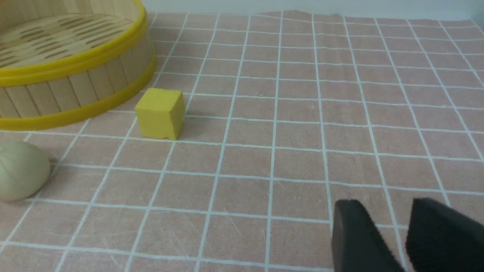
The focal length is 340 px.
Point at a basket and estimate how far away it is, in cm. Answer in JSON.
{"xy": [78, 59], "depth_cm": 32.6}
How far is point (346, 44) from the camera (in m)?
0.470
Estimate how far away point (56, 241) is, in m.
0.257
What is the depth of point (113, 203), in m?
0.283
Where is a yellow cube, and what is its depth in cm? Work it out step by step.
Pixel: (160, 107)
Endpoints: (157, 138), (161, 89)
Size in the image = √((161 − 157)² + (138 − 89)²) = 49 px
Real size ≈ 4.8 cm
Distance from the camera = focal length × real size / size in the image = 340 × 4.8 / 49 = 33.3 cm
